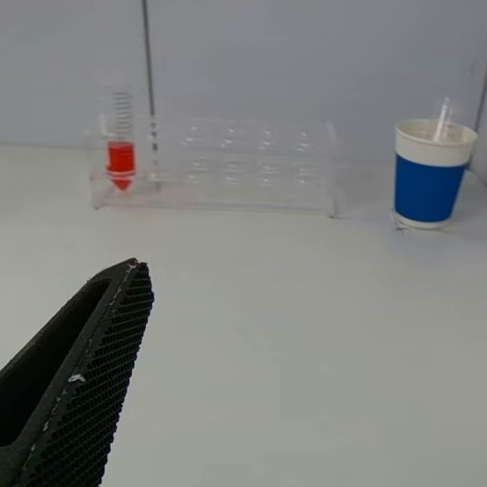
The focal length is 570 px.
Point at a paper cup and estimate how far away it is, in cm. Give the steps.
Position in the image: (430, 159)
Edge pixels: (395, 173), (463, 174)
Size in pixels = sqrt((463 - 395)^2 + (174 - 173)^2) = 68 px
True size ≈ 6.3 cm
Depth = focal length * true size / size in pixels = 570 * 6.3 / 68 = 52.8 cm
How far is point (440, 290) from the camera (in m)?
0.465
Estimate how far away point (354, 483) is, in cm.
29.3
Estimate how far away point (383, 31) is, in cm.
65.2
